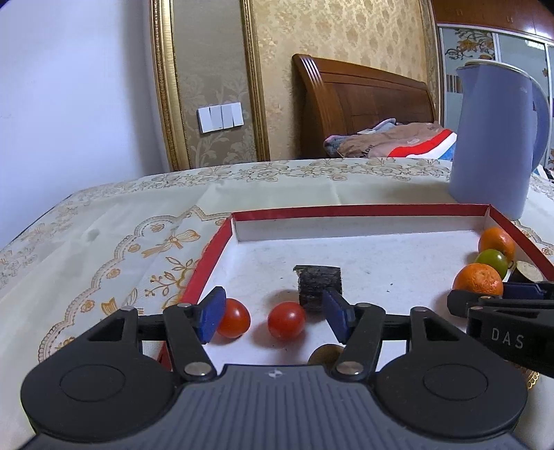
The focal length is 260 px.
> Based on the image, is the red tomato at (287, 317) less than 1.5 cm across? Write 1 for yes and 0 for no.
0
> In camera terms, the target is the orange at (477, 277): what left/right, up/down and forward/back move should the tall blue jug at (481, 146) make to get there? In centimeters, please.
14.7 cm to the left, 15.8 cm down, 12.4 cm back
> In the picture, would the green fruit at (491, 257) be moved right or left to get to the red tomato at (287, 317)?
left
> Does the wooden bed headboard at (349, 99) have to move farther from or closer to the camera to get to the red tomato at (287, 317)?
closer
